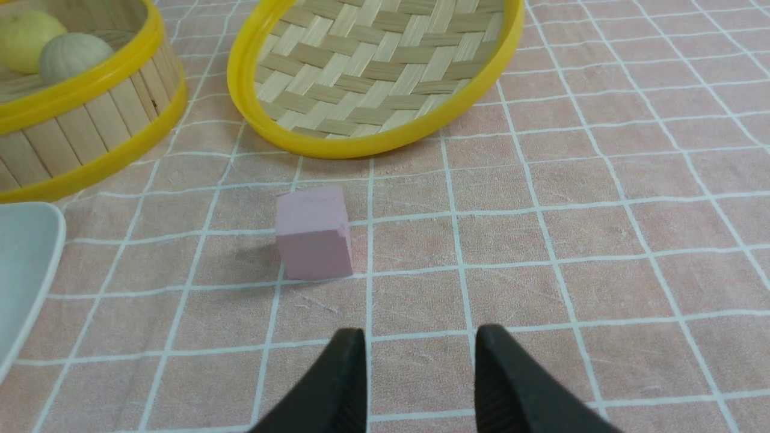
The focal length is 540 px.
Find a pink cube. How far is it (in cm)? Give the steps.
Pixel: (313, 234)
Endpoints: (307, 190), (318, 280)
Apparent span = √((318 - 307)² + (280 - 190)²) = 91 px
Actual span ≈ 4.8 cm
Distance from the camera = focal length · actual span / apparent span = 540 · 4.8 / 91 = 28.5 cm
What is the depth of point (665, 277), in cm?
26.7
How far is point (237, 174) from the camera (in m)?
0.361
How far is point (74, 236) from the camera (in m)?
0.329
